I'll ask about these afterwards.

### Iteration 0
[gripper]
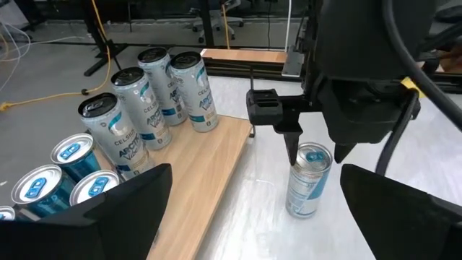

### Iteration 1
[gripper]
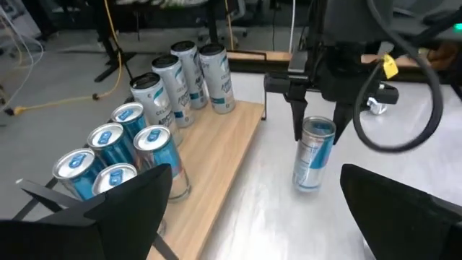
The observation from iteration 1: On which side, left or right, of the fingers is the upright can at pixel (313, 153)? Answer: Right.
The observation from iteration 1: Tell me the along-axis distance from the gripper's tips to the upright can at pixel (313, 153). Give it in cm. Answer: 23.4 centimetres.
